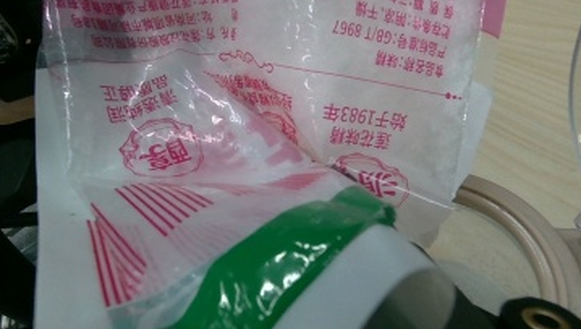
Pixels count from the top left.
How far back from the lens is the surface at (518, 86), in centimeters? 24.3cm.
Please estimate how far the surface at (557, 161) lies from the surface at (568, 198). [centimeters] 2.5cm.
Give the depth of the surface at (568, 198) relative to the camera. [centimeters] 19.0cm.
